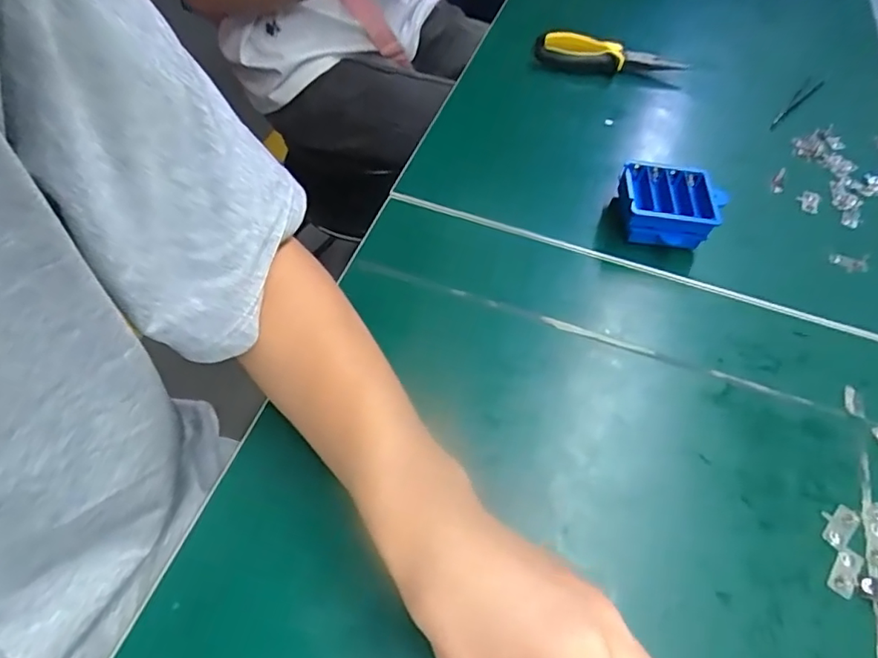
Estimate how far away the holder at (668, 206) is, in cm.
45.9
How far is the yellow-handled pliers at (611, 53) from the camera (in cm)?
60.5
